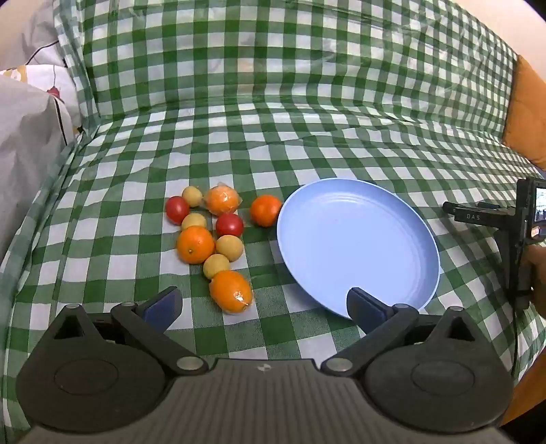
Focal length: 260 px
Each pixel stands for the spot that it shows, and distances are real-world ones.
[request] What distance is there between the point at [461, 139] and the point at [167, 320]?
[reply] Somewhere around 79.9 cm.
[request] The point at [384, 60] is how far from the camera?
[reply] Its depth is about 46.6 cm.
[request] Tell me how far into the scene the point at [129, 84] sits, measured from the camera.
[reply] The camera is 39.9 cm from the point at [129, 84].
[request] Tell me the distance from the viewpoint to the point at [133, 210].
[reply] Close to 29.0 cm.
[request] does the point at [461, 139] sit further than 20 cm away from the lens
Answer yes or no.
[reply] yes
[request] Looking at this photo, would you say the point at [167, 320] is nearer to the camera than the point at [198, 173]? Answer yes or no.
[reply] yes
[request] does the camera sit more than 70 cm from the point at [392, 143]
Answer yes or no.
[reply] no
